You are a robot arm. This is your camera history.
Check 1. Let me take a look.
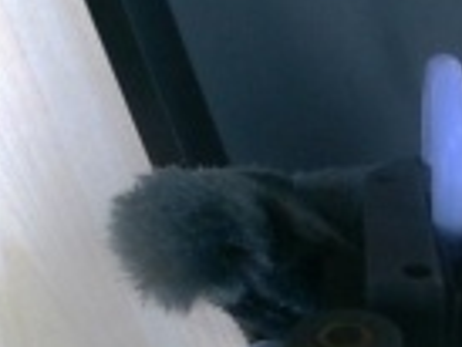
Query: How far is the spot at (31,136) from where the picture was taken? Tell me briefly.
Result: Roughly 29 cm from the viewpoint.
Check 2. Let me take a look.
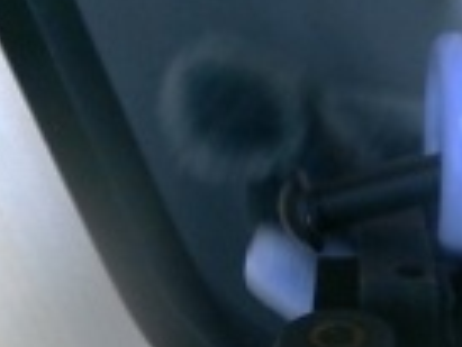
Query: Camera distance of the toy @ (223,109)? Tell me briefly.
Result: 27 cm or so.
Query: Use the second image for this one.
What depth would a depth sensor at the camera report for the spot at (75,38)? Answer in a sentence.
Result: The depth is 27 cm.
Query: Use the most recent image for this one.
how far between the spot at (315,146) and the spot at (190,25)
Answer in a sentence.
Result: That's roughly 6 cm.
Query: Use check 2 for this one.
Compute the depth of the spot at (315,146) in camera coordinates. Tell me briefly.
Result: Looks like 26 cm.
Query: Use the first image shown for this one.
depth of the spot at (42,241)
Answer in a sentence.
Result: I'd say 30 cm.
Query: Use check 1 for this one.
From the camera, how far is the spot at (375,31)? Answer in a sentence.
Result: The spot at (375,31) sits about 26 cm away.
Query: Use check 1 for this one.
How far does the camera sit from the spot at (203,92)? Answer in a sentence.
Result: That's 28 cm.
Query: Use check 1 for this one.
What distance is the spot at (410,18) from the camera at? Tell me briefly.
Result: 26 cm, roughly.
